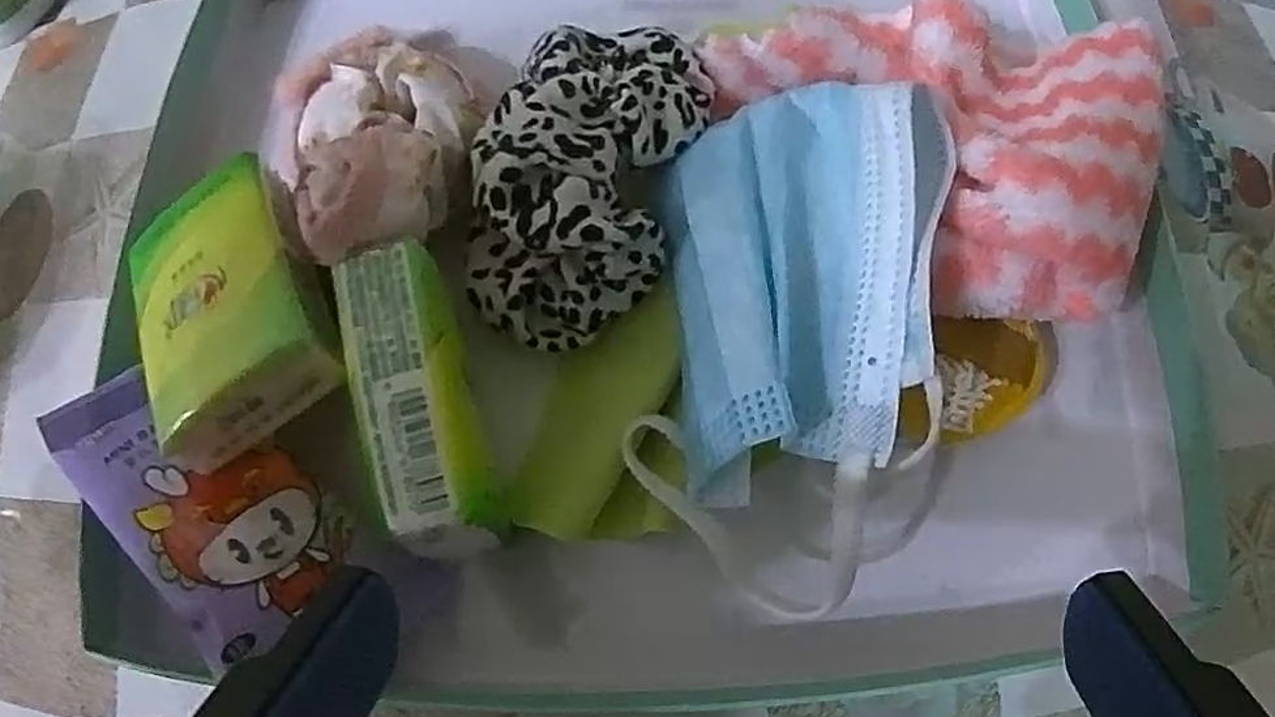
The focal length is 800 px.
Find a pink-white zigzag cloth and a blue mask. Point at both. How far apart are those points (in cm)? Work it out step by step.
Pink-white zigzag cloth: at (1047, 204), depth: about 16.9 cm
Blue mask: at (800, 216), depth: about 17.9 cm
Difference across the image: about 5.6 cm
Depth difference = 17.9 - 16.9 = 1.0 cm
Distance = sqrt(difference across the image^2 + depth difference^2) = sqrt(5.6^2 + 1.0^2) = 5.7 cm
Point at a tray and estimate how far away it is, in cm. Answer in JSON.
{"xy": [1104, 476], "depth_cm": 20.4}
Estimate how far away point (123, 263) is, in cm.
17.7
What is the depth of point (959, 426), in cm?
19.0
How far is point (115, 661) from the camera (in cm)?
14.1
